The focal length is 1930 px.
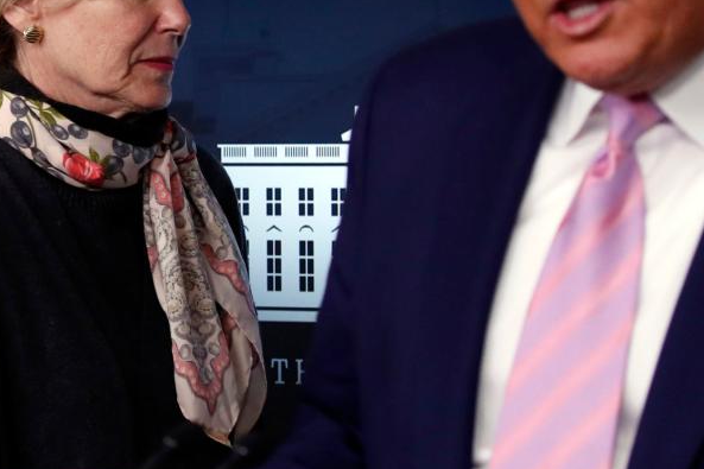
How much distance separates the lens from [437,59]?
73.8 inches

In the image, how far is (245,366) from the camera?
310cm

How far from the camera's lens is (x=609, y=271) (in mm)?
1612

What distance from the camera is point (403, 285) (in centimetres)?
172

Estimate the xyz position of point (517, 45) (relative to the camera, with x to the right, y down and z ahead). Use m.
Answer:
(0.16, -0.18, 1.86)

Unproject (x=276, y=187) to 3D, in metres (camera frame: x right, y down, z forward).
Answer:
(-0.16, -0.10, 4.04)

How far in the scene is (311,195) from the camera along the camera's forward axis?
402 centimetres

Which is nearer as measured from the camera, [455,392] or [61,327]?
[455,392]

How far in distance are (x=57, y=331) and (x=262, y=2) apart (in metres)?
1.54

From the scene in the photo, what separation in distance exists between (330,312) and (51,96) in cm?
122

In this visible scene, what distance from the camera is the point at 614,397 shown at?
5.16 ft

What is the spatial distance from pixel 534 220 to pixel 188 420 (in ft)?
4.10

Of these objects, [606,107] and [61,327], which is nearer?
[606,107]

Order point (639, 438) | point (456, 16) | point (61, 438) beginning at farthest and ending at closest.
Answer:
1. point (456, 16)
2. point (61, 438)
3. point (639, 438)

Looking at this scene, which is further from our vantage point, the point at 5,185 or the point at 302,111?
the point at 302,111

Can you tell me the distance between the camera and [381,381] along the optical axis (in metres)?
1.73

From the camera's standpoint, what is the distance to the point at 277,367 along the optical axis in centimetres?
402

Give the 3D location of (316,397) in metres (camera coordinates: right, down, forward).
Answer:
(-0.03, 0.15, 1.82)

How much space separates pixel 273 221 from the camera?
4.03m

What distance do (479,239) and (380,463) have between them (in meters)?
0.22

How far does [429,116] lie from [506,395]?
1.05ft

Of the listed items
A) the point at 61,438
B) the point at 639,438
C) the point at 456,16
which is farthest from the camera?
the point at 456,16

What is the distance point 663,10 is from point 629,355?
284 mm
